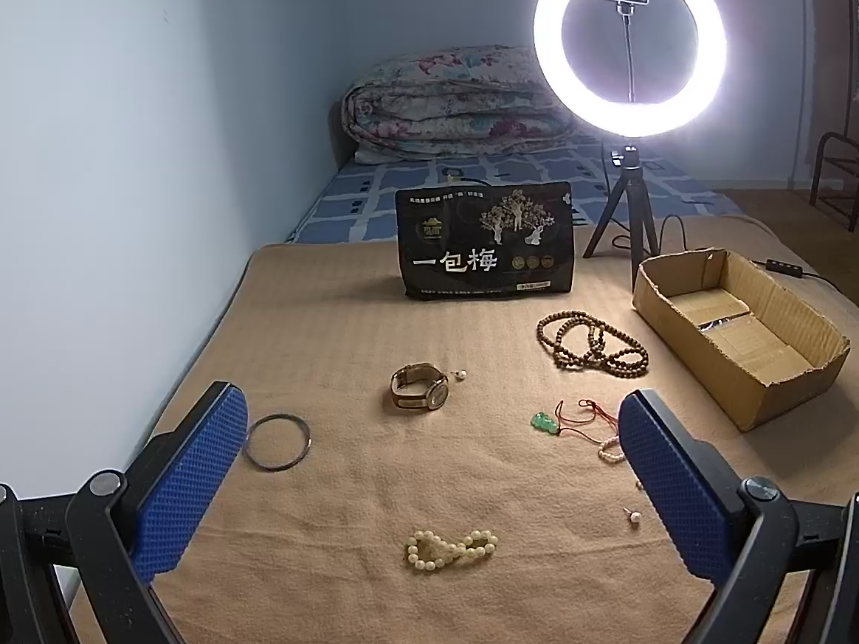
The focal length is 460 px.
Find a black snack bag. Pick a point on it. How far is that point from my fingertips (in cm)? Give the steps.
Where the fingertips would meet: pixel (427, 379), depth ~ 13.1 cm
Black snack bag: pixel (465, 239), depth ~ 60.9 cm
Forward = object depth - fingertip depth = 60.9 - 13.1 = 47.8 cm
Right of the fingertips ~ 5.0 cm
Down from the fingertips ~ -6.4 cm
Distance = sqrt(forward**2 + right**2 + down**2) = sqrt(47.8**2 + 5.0**2 + (-6.4)**2) = 48.5 cm
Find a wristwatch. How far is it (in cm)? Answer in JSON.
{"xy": [428, 399], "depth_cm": 43.7}
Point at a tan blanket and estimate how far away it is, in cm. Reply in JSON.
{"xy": [293, 592], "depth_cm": 26.7}
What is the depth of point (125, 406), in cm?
39.9
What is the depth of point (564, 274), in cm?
60.3
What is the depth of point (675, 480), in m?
0.076
